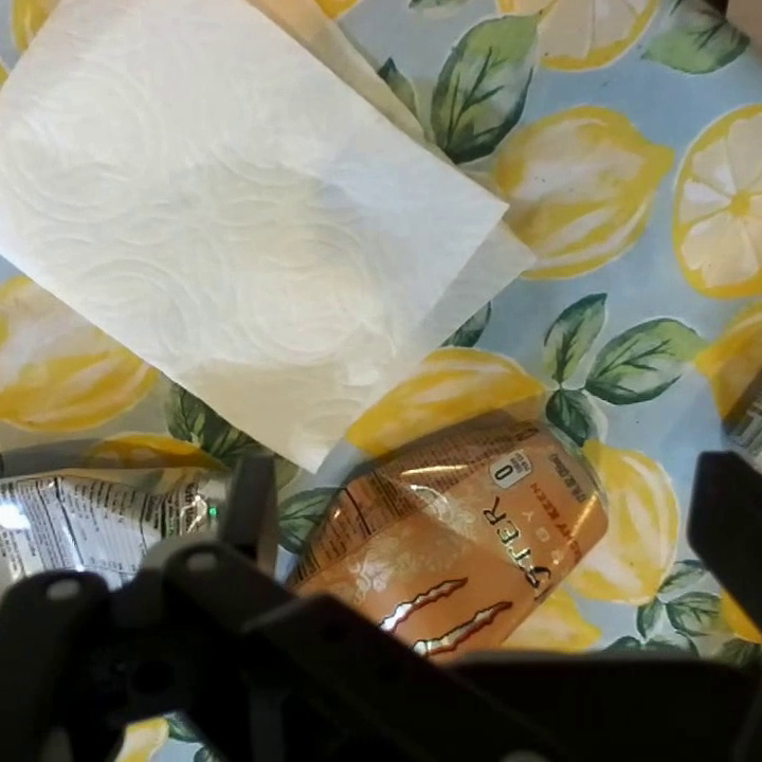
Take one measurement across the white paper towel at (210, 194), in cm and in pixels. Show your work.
Actual size ≈ 18.6 cm
Edges: (27, 55), (421, 354)
Size in the image = √((421 - 27)² + (354 - 55)²) = 495 px
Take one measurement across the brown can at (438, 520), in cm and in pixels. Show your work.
Actual size ≈ 8.7 cm
Edges: (378, 463), (531, 610)
Size in the image = √((531 - 378)² + (610 - 463)²) = 212 px
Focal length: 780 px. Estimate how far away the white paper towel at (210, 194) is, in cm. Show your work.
Depth = focal length · actual size / size in the image = 780 · 18.6 / 495 = 29.3 cm
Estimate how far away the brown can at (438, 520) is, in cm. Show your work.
Depth = focal length · actual size / size in the image = 780 · 8.7 / 212 = 32.0 cm
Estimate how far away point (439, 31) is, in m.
0.30
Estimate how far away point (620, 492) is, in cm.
37.3
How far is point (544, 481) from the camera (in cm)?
31.1
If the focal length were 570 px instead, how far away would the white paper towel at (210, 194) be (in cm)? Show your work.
Depth = focal length · actual size / size in the image = 570 · 18.6 / 495 = 21.4 cm
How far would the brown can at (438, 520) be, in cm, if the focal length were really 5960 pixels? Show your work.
Depth = focal length · actual size / size in the image = 5960 · 8.7 / 212 = 244.6 cm
